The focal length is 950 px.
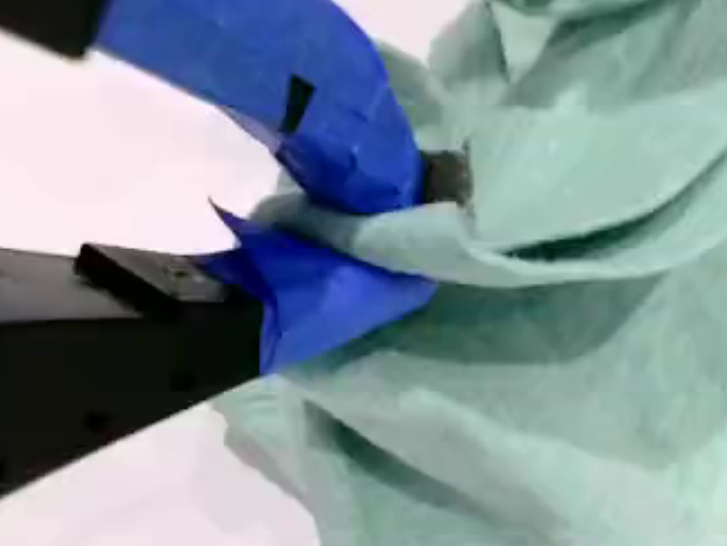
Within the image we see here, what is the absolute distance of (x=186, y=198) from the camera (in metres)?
0.221

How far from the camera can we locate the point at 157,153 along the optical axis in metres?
0.232

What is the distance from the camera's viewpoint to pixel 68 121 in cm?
25.3

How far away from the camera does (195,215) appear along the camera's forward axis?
0.711 feet
